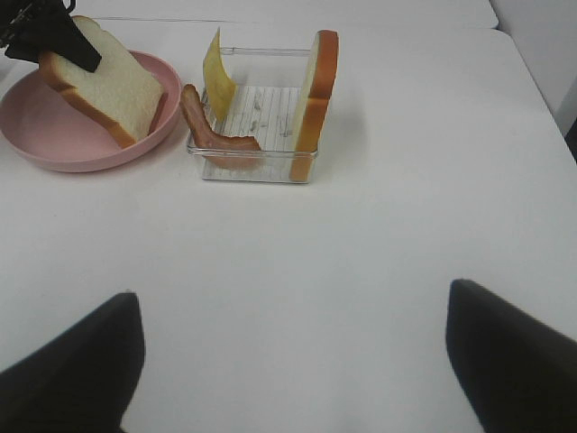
the plate located at (54, 149) range from camera: 51 cm
distance from camera to the bacon located at (206, 138): 45 cm
further back: the bread located at (315, 90) or the cheese located at (217, 73): The cheese
